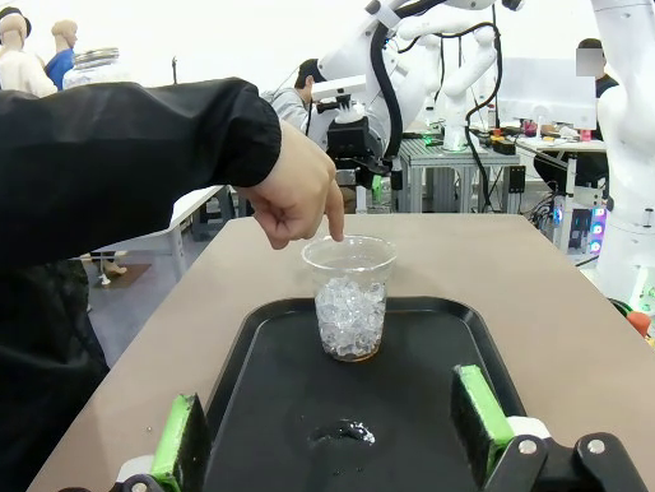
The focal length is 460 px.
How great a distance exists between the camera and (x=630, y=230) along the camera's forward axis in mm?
668

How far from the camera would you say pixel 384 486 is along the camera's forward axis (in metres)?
0.299

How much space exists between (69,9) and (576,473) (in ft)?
16.638

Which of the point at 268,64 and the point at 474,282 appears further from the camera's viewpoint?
the point at 268,64

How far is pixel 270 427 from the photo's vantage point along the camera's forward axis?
1.189ft

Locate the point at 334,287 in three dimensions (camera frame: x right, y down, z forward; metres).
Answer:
(0.006, 0.037, 0.410)

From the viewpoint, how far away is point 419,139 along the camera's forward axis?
2660 millimetres

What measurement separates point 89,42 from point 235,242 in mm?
4210

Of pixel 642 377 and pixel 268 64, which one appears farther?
pixel 268 64

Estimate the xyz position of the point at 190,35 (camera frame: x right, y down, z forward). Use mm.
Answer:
(-1219, -1897, 3729)

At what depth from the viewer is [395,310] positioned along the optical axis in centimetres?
53.9

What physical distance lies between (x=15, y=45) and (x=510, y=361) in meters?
2.605

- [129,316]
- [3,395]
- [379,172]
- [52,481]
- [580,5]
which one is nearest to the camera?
[52,481]

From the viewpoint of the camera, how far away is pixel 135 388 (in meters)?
0.415

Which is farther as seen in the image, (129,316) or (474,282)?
(129,316)

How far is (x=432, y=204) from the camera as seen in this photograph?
2.600 metres

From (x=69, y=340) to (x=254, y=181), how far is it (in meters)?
0.304

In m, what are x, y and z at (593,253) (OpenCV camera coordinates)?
(1.636, 0.040, 2.525)

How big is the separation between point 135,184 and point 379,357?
296mm

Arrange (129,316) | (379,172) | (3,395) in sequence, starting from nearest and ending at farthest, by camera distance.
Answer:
(3,395)
(379,172)
(129,316)

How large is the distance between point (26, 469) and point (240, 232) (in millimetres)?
549

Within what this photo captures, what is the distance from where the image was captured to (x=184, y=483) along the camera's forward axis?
0.111 metres

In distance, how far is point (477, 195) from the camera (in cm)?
243.7
